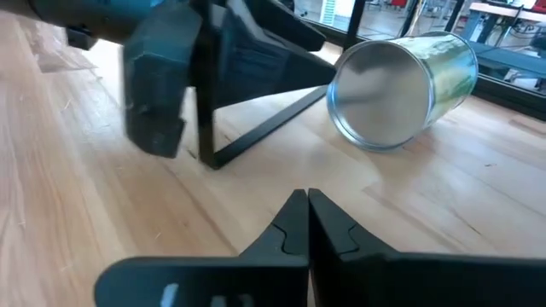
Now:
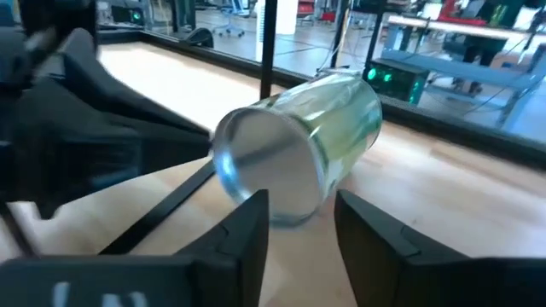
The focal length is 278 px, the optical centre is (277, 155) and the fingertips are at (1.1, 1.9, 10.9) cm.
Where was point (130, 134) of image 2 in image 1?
[282, 46]
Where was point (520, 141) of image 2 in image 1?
out of view
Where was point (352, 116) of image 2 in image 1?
[456, 67]
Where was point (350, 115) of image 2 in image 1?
[454, 65]
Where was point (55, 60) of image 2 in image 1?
out of view
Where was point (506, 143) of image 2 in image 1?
out of view
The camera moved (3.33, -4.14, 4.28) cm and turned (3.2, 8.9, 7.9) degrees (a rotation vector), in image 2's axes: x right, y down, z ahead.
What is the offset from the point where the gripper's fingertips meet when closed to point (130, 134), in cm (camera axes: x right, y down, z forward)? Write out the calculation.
Match in image 1: (282, 46)
Lens distortion: small
Corrected for the turn = (282, 46) rotated by (-3.2, -8.9, -7.9) degrees = (225, 66)
Disparity in x = 225 − 130 = 95 px
Pixels from centre = 225 − 277 = -52 px
Depth = (focal length × move right − pixels from centre × move ahead) ÷ disparity = (278 × 3.33 − (-52) × 4.28) ÷ 95 = (925.74 − (-222.56)) ÷ 95 = 1148.3 ÷ 95 = 12.1 cm
Right of the camera = (x − centre x) × depth ÷ focal length = (130 − 277) × 12.1 ÷ 278 = -6.4 cm
Down from the camera = (y − centre y) × depth ÷ focal length = (134 − 155) × 12.1 ÷ 278 = -0.9 cm
Offset = (right, down, depth) − fingertips = (-6.4, -0.9, 12.1) − (1.1, 1.9, 10.9) = (-7.5, -2.8, 1.2) cm
Between the fingers? no
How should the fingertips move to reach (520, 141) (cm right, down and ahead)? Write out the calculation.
Match in image 1: out of view, so can't triangulate
Depth ≈ 25.2 cm
Right of the camera ≈ 22.4 cm
Down from the camera ≈ -1.3 cm
Offset = (right, down, depth) − fingertips = (22.4, -1.3, 25.2) − (1.1, 1.9, 10.9) = (21.3, -3.2, 14.3) cm
Between the fingers? no
